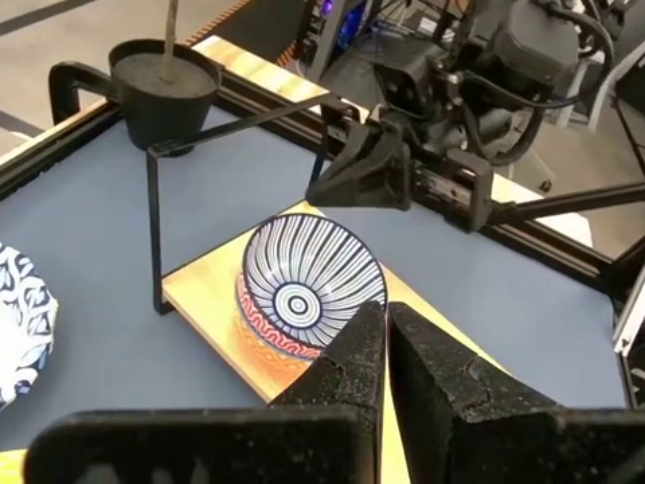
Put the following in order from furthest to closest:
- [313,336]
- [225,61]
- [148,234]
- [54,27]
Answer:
[54,27] > [225,61] > [148,234] > [313,336]

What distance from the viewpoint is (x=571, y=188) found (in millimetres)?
2387

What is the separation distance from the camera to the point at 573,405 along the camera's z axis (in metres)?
0.479

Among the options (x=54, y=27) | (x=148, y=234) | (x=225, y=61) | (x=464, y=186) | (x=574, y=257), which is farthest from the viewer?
(x=54, y=27)

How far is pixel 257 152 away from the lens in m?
0.615

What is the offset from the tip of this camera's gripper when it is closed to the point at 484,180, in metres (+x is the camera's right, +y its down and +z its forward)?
(0.093, -0.061, 0.179)

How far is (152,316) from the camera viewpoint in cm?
41.0

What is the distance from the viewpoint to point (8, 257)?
1.184 feet

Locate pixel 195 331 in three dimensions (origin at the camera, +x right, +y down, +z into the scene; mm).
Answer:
(-118, 84, 413)

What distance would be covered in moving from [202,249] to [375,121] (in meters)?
0.236

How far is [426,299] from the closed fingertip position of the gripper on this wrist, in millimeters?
433

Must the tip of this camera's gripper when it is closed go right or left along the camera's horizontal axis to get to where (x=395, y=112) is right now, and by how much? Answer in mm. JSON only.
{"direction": "right", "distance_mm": 44}

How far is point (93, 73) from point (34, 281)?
0.317 meters

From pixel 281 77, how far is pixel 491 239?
44.8 cm

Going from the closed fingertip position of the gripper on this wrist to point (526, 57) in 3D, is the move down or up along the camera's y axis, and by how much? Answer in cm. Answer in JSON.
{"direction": "up", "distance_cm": 15.3}

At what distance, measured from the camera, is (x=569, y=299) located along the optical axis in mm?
600

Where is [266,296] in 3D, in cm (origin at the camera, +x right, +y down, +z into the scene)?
(-4.4, 4.3, 34.9)

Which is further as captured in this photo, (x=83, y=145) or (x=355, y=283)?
(x=83, y=145)

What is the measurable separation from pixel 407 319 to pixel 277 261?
0.895 feet

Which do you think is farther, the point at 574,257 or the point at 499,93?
the point at 574,257

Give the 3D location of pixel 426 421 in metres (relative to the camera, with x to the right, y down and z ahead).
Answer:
(0.017, 0.030, 0.071)

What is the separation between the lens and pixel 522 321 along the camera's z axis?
0.545 meters

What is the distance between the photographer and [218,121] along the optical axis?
0.632 m

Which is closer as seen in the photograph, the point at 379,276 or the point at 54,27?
the point at 379,276

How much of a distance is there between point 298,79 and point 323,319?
0.544 meters

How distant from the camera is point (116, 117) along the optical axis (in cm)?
56.9

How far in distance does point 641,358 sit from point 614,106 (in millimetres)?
3746
